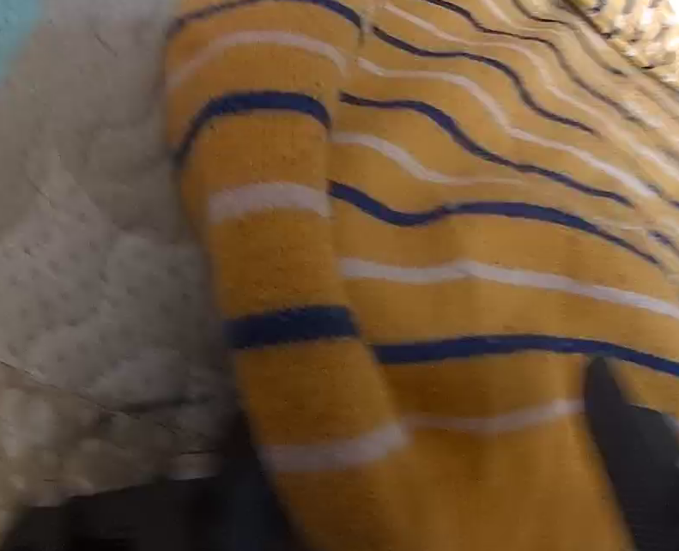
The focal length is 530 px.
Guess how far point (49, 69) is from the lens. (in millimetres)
105 millimetres
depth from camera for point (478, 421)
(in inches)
4 inches
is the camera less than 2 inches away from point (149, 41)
No
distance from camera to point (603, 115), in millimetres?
224 millimetres
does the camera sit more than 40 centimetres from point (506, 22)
No
